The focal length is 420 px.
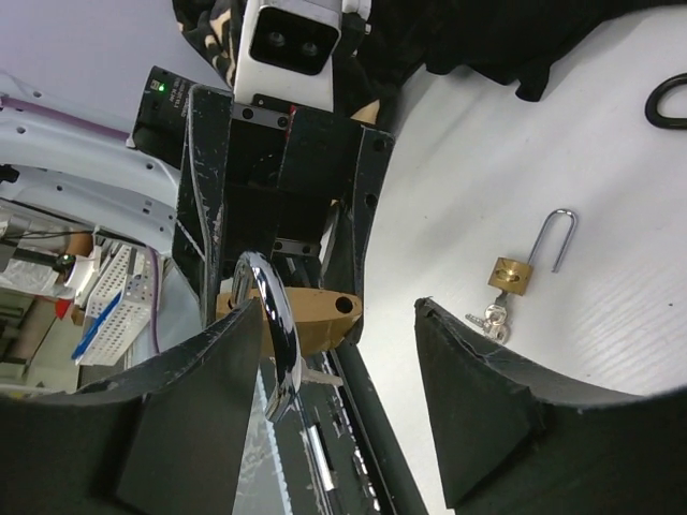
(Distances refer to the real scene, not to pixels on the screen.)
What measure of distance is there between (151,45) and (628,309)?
731mm

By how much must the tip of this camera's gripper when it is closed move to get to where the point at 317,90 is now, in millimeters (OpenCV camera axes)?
(-13, -112, 87)

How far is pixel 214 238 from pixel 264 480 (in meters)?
0.408

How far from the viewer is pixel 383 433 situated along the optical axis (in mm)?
406

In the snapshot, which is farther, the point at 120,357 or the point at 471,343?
the point at 120,357

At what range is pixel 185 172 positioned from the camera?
0.717 ft

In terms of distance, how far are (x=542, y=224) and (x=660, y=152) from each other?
3.70 inches

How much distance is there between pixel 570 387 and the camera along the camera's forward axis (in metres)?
0.072

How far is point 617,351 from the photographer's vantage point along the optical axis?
0.934 ft

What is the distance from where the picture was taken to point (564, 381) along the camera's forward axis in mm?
78

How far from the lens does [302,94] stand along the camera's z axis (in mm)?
235

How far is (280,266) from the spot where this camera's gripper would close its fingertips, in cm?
47.9

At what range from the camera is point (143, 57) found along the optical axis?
2.192ft

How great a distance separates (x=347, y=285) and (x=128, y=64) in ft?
2.145

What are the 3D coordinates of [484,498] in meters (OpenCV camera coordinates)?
(0.028, 0.047, 0.081)

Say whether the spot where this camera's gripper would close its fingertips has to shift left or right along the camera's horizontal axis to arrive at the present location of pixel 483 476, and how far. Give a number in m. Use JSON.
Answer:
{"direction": "right", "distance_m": 0.028}

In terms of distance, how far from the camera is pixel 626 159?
0.319 meters

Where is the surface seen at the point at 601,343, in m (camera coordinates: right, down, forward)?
(0.182, 0.060, 0.293)

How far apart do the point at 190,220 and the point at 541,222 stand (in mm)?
281

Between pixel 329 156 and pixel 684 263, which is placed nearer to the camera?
pixel 329 156

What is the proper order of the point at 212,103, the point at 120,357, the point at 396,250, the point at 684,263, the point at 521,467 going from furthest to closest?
1. the point at 120,357
2. the point at 396,250
3. the point at 684,263
4. the point at 212,103
5. the point at 521,467

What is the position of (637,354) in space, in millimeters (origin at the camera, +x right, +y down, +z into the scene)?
(196, 64, 276)

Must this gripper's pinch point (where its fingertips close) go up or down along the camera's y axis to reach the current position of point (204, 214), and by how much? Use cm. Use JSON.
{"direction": "up", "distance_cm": 3.8}

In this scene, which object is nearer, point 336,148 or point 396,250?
point 336,148

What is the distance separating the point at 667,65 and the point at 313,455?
0.476 meters

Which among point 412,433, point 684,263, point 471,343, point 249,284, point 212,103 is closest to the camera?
point 471,343

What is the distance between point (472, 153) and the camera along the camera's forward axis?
429 millimetres
